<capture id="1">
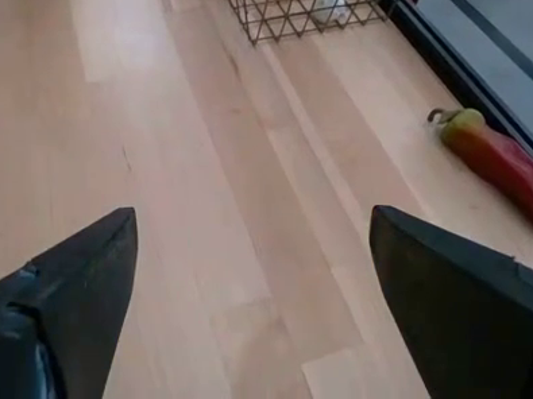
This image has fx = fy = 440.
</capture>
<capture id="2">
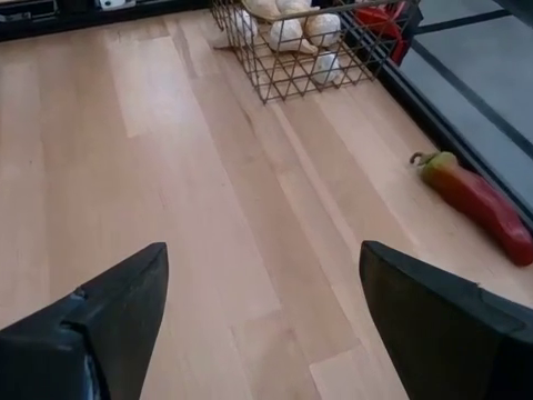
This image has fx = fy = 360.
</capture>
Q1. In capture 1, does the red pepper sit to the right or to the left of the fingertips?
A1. right

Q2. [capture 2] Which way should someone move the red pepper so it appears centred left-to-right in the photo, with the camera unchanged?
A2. left

